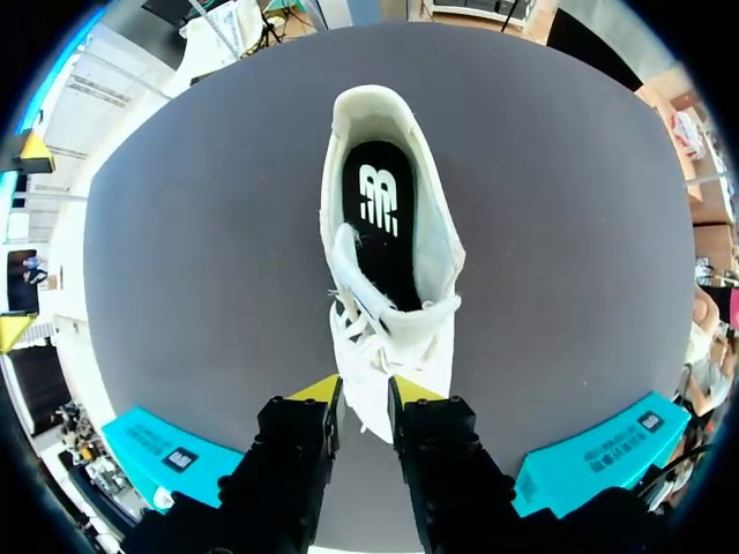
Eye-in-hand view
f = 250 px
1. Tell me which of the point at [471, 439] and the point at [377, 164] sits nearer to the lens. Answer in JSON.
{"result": "point at [471, 439]"}
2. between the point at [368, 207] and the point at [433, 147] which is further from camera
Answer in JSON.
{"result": "point at [433, 147]"}
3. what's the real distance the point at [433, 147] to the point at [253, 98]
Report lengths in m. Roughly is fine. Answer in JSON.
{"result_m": 0.25}
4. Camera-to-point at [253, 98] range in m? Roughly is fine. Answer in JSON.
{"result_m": 0.24}
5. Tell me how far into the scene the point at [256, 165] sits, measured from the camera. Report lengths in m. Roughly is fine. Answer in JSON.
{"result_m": 0.24}
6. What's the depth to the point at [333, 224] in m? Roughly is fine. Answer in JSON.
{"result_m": 0.15}
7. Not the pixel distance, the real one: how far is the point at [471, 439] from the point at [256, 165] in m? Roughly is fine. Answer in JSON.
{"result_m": 0.31}
